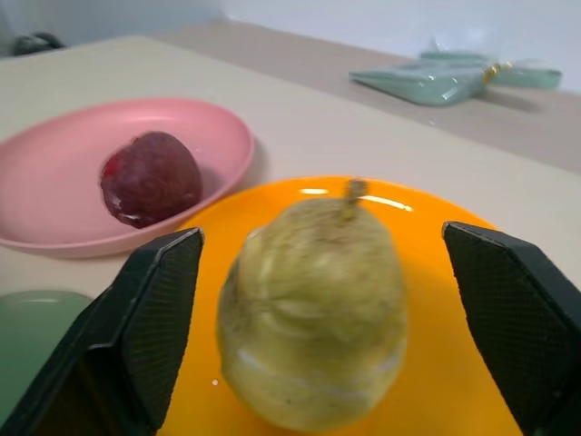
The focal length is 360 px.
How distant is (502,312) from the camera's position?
73 mm

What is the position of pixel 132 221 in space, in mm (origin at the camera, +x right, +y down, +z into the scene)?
(-90, 2, 208)

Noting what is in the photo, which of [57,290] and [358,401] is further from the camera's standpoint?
[57,290]

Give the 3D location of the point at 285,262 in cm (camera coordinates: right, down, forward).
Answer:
(0.0, 1.2, 9.3)

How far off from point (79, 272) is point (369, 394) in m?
0.171

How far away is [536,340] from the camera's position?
63 millimetres

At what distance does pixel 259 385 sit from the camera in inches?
3.95

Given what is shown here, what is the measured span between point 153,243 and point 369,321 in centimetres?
5.9

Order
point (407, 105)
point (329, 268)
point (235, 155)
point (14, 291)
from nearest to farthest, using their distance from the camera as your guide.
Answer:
point (329, 268) → point (14, 291) → point (235, 155) → point (407, 105)

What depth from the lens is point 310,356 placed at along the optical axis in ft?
0.312

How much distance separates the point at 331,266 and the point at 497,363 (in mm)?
41

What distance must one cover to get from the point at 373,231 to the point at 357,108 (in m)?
0.302

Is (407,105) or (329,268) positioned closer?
(329,268)

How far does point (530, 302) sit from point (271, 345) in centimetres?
6.1

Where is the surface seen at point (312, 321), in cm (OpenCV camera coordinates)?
(0.7, 2.7, 9.2)

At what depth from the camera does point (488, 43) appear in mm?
434

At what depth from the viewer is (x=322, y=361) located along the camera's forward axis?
3.76 inches

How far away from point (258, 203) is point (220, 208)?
2.5 cm

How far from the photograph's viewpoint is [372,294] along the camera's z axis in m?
0.096

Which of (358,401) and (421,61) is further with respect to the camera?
(421,61)

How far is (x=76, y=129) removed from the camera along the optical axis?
12.50 inches

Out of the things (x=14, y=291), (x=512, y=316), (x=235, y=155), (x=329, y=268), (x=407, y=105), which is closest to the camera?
(x=512, y=316)

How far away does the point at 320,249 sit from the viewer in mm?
93
